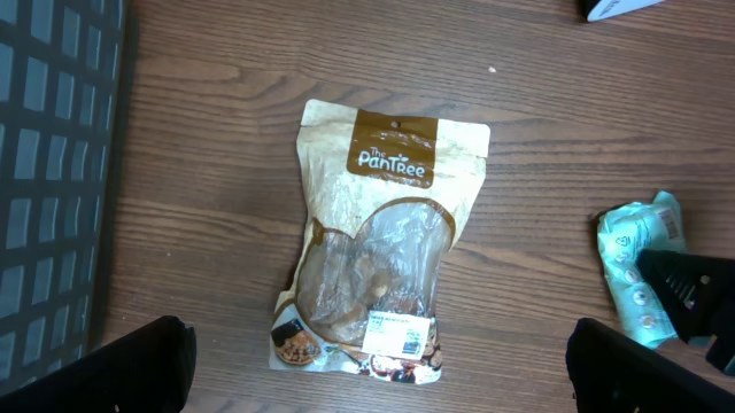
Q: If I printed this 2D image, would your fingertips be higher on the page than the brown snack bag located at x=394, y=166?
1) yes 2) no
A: 2
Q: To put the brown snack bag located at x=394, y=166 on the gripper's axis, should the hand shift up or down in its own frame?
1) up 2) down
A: 2
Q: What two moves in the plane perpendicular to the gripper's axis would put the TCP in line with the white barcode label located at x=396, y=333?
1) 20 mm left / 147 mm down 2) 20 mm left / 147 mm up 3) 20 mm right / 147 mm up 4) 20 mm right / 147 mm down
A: 4
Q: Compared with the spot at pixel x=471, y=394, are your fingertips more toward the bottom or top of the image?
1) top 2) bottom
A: 1
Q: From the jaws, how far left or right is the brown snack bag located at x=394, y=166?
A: 18 mm right
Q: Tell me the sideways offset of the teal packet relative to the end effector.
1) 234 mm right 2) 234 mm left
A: 1
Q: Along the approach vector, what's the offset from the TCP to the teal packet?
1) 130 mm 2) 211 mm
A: 2
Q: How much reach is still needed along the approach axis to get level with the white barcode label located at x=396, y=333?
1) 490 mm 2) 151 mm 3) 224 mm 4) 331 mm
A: 2
